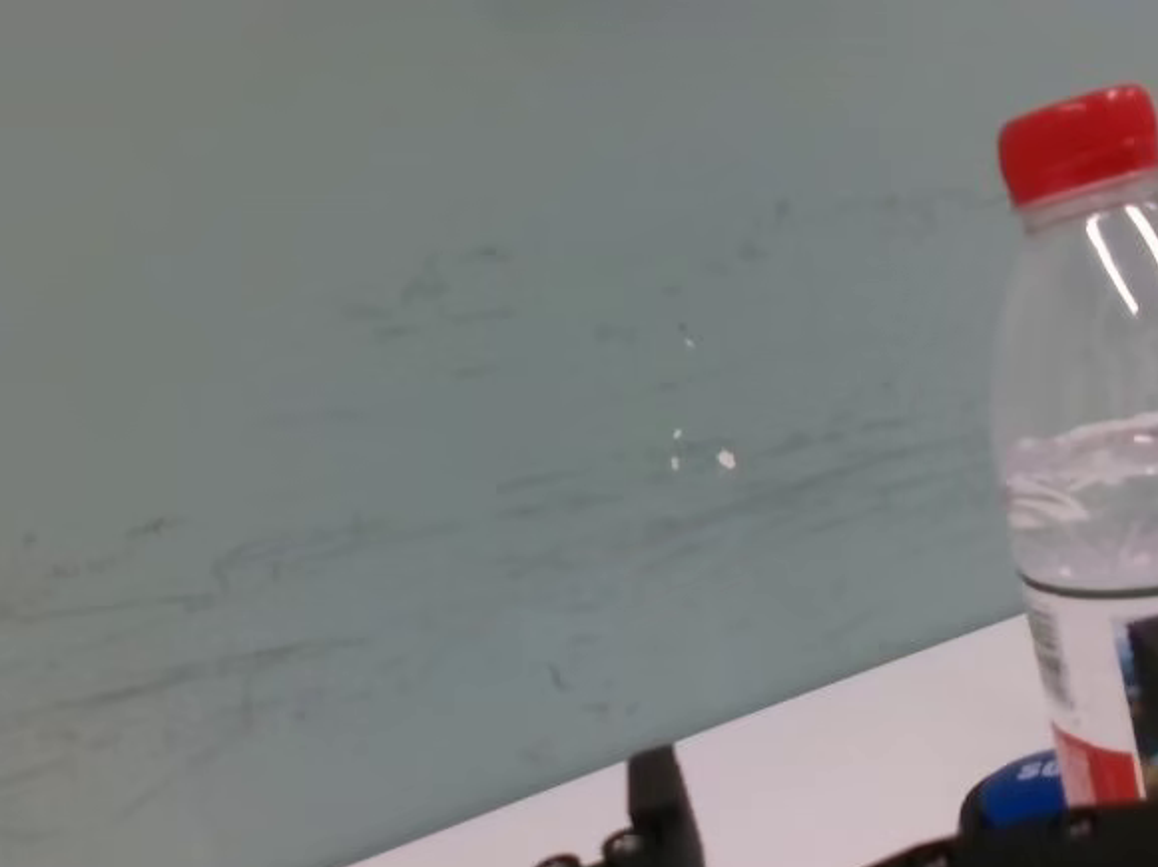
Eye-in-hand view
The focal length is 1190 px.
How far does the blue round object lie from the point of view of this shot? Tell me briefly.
Roughly 0.360 metres from the viewpoint.

